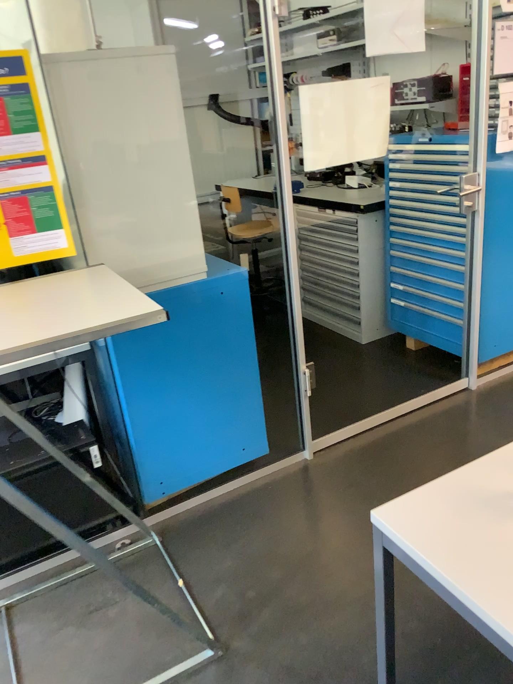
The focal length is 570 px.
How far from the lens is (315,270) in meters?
3.86

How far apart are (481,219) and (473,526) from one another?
1.96 metres

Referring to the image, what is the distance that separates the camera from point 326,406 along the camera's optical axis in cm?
296

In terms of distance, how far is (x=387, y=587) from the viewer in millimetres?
1258

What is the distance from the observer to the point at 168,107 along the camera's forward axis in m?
1.88

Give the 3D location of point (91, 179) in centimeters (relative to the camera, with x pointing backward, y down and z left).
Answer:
(-185, -51, 54)

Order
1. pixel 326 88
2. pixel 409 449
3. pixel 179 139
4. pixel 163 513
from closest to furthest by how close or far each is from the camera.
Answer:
1. pixel 179 139
2. pixel 326 88
3. pixel 163 513
4. pixel 409 449

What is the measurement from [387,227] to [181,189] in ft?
6.02

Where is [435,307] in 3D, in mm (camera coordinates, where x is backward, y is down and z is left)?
(-3191, -153, -1013)

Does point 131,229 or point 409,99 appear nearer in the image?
point 131,229

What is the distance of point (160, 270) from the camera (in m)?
2.05

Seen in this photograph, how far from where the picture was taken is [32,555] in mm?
2100

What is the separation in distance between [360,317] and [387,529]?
267 cm

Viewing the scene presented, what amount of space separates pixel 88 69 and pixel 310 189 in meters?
2.15

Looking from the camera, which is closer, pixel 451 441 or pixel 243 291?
pixel 243 291

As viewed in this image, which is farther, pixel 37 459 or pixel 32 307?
pixel 37 459

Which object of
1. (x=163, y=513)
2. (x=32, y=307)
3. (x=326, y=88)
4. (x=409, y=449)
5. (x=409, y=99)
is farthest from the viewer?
(x=409, y=99)

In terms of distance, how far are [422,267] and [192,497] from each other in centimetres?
182

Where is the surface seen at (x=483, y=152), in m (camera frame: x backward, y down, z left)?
(-2.59, -0.83, -1.04)

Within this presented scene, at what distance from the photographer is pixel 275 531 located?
7.05 ft

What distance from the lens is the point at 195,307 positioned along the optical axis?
216 centimetres

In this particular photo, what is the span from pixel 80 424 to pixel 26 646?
947mm

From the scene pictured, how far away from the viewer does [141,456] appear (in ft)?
7.30
